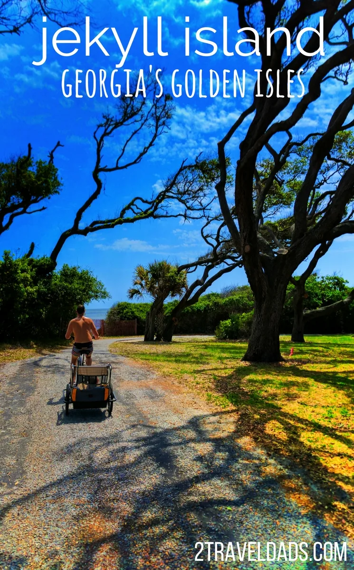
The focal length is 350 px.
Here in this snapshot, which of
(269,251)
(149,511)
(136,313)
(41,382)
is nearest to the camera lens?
(149,511)

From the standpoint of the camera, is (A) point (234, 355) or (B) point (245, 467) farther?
(A) point (234, 355)

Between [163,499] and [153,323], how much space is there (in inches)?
701

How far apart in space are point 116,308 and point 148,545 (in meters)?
28.6

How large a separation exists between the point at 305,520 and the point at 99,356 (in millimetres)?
10195

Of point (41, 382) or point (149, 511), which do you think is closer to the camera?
point (149, 511)

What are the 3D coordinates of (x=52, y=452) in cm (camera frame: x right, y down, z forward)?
(-146, 196, 403)

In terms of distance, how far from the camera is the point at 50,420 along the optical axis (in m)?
5.20

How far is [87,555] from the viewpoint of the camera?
235 centimetres

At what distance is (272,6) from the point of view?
7074mm

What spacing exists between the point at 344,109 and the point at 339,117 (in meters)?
0.23

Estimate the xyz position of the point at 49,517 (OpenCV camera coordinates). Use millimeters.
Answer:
(-1038, 1885, 2803)

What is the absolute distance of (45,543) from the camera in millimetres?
2480

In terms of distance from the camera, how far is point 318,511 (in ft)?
9.55

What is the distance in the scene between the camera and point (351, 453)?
160 inches

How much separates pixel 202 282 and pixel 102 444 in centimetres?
1609

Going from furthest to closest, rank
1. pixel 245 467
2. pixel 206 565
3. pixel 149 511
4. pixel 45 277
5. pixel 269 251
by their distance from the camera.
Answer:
pixel 45 277
pixel 269 251
pixel 245 467
pixel 149 511
pixel 206 565

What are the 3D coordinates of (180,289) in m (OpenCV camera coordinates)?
(0.23, 0.30, 20.75)

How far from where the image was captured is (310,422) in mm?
5141

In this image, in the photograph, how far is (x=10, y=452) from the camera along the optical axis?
4.08m

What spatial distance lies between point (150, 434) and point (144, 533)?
201 centimetres

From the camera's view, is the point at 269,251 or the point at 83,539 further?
the point at 269,251

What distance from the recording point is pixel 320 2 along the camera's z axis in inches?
274
